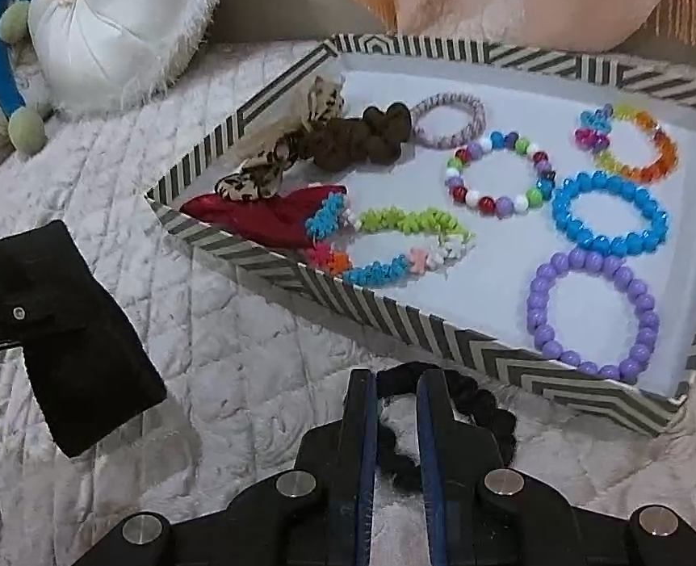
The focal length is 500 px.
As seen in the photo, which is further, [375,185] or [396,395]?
[375,185]

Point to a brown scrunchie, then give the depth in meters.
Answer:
(366, 140), 0.308 meters

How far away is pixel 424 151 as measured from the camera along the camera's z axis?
31.6 cm

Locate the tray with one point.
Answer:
(438, 333)

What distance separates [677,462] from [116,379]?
230 millimetres

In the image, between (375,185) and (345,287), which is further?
(375,185)

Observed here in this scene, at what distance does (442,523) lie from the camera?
0.07 m

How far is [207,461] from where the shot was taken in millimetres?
218

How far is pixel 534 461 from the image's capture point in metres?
0.18

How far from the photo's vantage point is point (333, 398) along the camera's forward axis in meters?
0.22

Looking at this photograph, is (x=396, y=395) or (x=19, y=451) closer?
(x=396, y=395)

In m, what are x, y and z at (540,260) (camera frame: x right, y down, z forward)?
(0.096, -0.011, 0.237)

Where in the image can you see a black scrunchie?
(498, 425)

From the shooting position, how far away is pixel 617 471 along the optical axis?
16.5cm

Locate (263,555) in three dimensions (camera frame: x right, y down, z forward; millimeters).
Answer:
(-13, 40, 65)

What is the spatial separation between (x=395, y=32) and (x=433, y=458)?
1.604 feet

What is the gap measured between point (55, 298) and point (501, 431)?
194 mm

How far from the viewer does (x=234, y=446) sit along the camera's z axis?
220 mm

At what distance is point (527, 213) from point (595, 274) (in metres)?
0.06

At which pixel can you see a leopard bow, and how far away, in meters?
[261,172], 0.292 meters

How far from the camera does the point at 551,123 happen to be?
30.2cm
